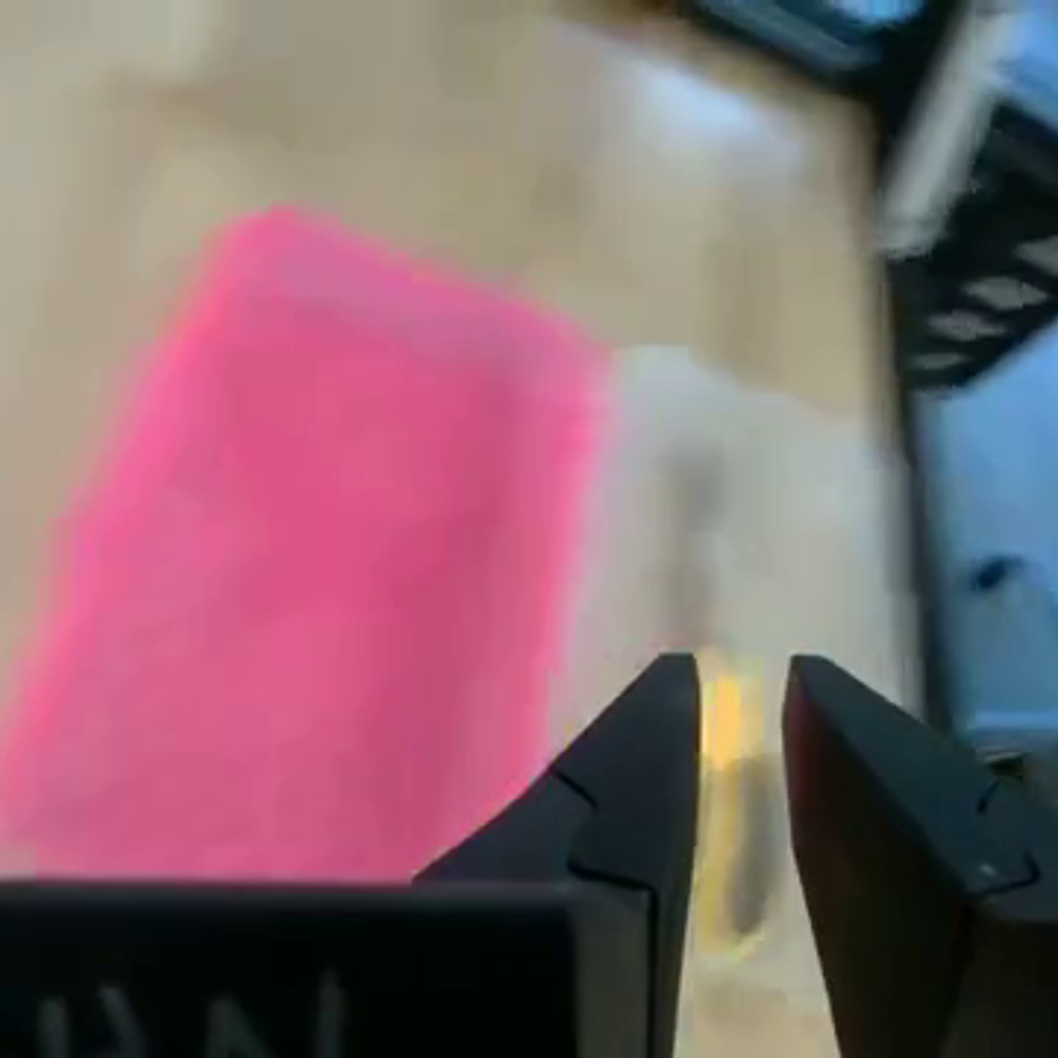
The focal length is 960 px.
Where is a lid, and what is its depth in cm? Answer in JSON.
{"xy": [310, 559], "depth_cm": 30.7}
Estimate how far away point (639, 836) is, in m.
0.065
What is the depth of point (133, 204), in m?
0.330
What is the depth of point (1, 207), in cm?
30.8
